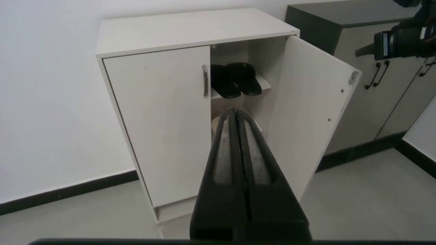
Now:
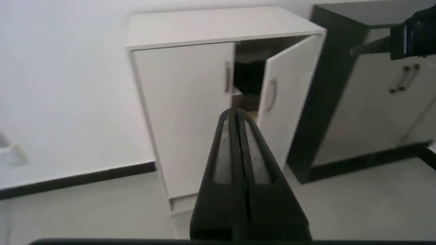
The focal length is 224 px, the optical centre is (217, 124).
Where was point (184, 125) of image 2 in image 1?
[164, 132]
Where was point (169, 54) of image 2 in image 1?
[143, 60]
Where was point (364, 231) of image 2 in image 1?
[348, 223]
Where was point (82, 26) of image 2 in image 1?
[49, 33]
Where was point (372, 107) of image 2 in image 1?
[349, 103]
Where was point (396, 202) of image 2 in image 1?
[376, 193]
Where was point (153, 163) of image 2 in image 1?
[134, 172]
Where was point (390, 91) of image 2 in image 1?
[365, 87]
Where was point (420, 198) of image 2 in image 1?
[398, 187]
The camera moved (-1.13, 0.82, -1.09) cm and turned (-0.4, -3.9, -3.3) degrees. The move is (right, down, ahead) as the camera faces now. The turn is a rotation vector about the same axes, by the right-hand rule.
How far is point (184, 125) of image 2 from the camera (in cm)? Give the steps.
In image 1: (164, 132)
Lens distortion: small
Corrected for the turn = (164, 132) rotated by (0.4, 3.9, 3.3) degrees = (180, 128)
Disparity in x = 180 - 184 = -4 px, too small to triangulate
Depth ≈ 66.1 cm
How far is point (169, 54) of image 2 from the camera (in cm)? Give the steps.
In image 1: (143, 60)
Lens distortion: small
Corrected for the turn = (143, 60) rotated by (0.4, 3.9, 3.3) degrees = (163, 56)
Disparity in x = 163 - 169 = -6 px, too small to triangulate
Depth ≈ 51.1 cm
